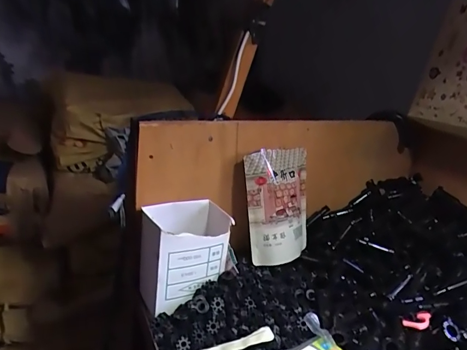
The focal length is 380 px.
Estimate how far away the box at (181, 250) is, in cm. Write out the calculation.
Endpoints: (170, 202), (170, 314)
Real size ~ 17.6 cm
Size in the image = 314 - 202 = 112 px
Distance = focal length * real size / size in the image = 380 * 17.6 / 112 = 59.7 cm
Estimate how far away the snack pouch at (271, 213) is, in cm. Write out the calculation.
Endpoints: (275, 148), (277, 265)
Real size ~ 20.0 cm
Size in the image = sqrt((277 - 275)**2 + (265 - 148)**2) = 117 px
Distance = focal length * real size / size in the image = 380 * 20.0 / 117 = 65.0 cm
